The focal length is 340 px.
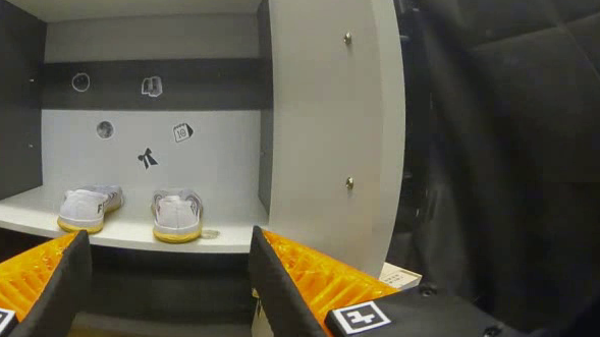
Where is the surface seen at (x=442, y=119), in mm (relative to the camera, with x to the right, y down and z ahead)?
(496, -147, 1025)

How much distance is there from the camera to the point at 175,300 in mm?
521

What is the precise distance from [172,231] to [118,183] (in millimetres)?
302

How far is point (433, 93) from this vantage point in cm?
104.7

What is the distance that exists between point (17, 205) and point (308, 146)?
1.625 feet

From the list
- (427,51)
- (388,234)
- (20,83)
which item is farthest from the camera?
(427,51)

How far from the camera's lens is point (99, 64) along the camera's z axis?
545 millimetres

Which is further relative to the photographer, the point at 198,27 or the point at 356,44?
the point at 198,27

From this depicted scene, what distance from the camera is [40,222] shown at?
36.0 centimetres

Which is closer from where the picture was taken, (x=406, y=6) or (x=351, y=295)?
(x=351, y=295)

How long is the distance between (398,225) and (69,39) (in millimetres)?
1214

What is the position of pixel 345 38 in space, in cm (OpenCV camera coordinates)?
(3.4, -8.8, 19.0)

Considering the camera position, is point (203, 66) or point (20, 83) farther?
point (203, 66)

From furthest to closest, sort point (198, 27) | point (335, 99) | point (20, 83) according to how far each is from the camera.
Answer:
point (198, 27) > point (20, 83) > point (335, 99)

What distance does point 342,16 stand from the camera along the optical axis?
7.43 inches

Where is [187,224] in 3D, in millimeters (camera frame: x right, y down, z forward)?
(-140, 87, 409)

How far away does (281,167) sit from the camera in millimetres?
372

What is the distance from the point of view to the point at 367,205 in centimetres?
17.8

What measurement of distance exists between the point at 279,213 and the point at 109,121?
1.462 feet

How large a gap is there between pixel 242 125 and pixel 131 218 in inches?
12.19

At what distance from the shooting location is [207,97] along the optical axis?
0.626m

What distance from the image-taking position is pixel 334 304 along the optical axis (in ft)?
0.345

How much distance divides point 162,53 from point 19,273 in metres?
0.617
